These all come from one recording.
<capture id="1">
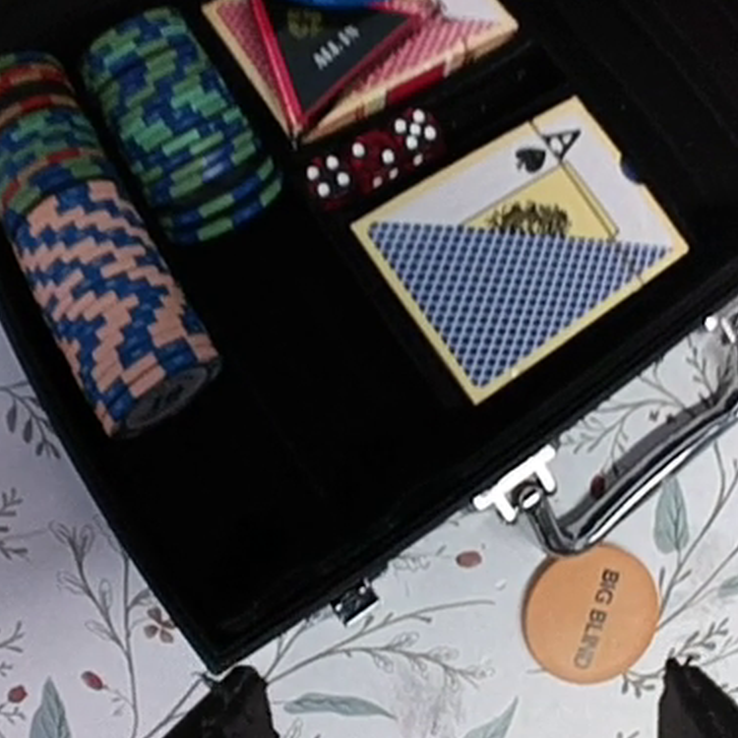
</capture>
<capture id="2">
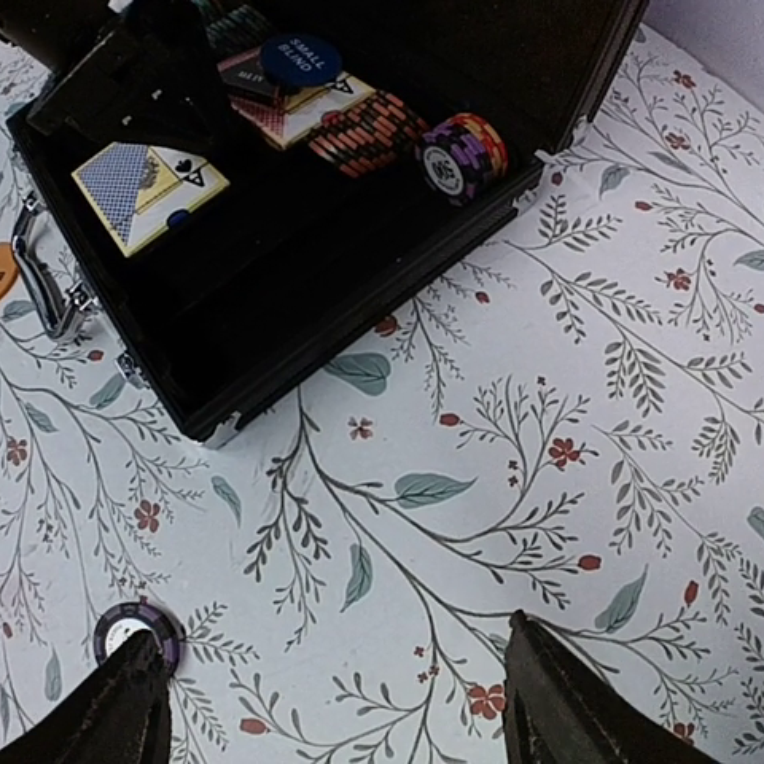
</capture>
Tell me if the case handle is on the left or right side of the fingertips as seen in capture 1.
right
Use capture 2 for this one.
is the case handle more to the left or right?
left
